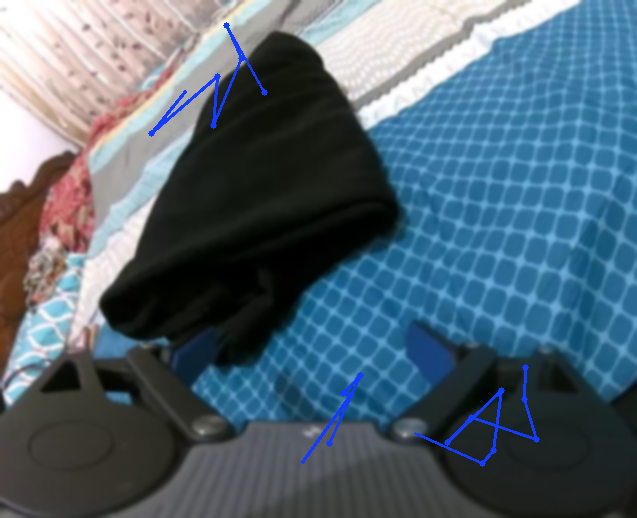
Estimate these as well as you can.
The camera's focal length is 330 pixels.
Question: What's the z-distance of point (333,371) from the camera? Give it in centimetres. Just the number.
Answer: 13.5

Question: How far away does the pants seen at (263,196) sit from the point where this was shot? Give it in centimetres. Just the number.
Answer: 15.2

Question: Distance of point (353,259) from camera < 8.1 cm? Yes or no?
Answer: no

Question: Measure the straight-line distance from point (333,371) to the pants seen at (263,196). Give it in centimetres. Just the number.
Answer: 8.3

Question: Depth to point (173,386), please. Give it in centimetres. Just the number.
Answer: 6.8

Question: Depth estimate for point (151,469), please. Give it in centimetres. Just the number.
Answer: 4.1

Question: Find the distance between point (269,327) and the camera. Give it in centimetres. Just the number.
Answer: 17.1

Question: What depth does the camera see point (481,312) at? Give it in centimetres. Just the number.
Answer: 10.0

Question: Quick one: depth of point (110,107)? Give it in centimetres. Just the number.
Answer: 103.5

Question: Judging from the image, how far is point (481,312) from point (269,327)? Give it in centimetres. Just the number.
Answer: 10.7

